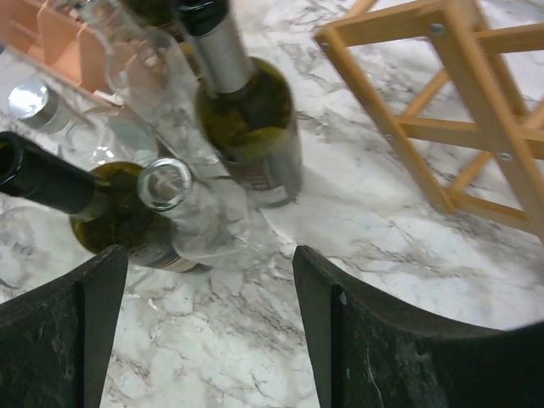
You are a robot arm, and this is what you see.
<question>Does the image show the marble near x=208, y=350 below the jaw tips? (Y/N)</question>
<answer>Y</answer>
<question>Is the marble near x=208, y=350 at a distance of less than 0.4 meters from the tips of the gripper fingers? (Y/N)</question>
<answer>Y</answer>
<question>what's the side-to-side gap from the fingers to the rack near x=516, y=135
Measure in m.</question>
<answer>right: 0.186 meters</answer>
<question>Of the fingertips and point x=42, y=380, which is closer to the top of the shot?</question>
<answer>the fingertips</answer>
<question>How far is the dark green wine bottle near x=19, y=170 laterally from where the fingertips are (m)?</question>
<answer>left: 0.089 meters</answer>
